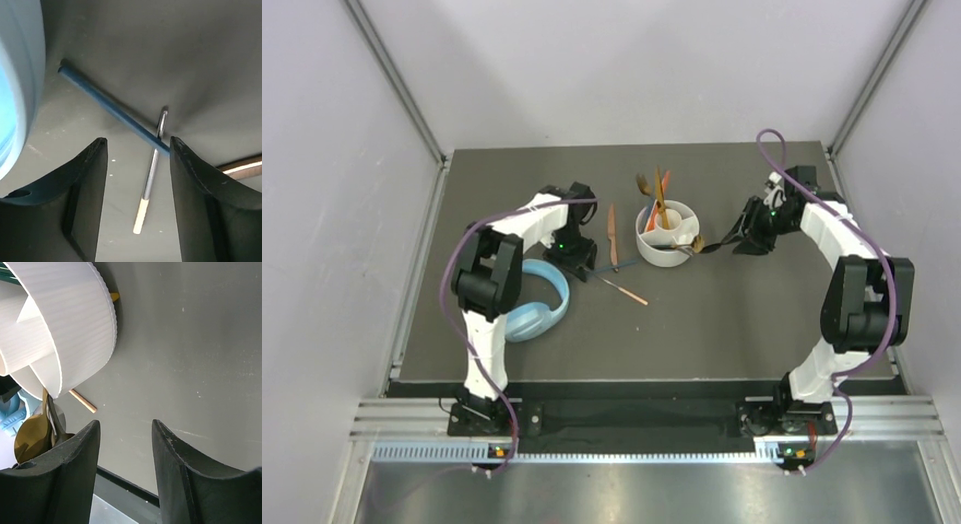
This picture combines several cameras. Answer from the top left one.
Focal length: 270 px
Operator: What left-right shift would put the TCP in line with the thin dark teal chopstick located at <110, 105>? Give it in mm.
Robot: left: 13
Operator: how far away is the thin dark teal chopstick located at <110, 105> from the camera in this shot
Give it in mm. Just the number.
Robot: 138
